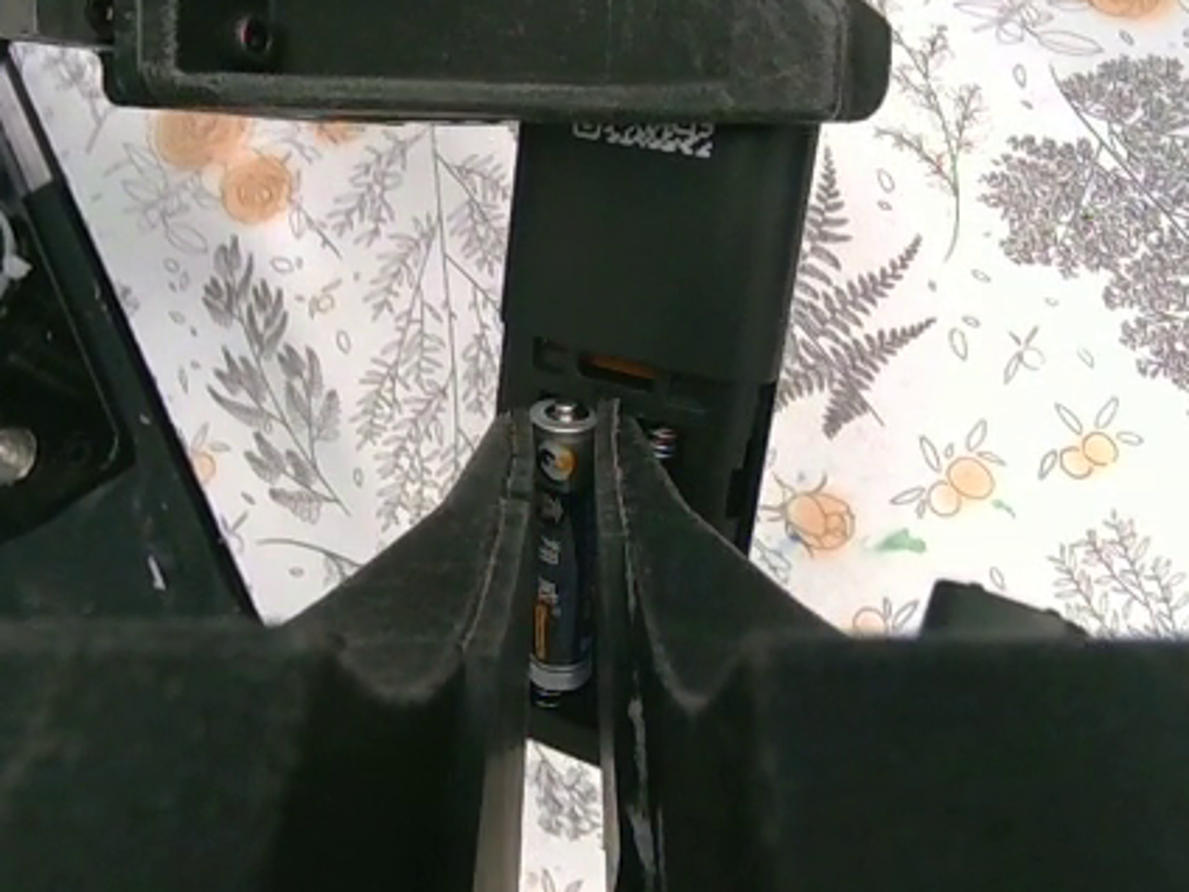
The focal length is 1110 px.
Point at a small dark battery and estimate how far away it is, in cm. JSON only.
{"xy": [562, 660], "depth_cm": 13.8}
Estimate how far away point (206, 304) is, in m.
0.379
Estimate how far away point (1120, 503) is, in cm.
30.0
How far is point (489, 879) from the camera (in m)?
0.063
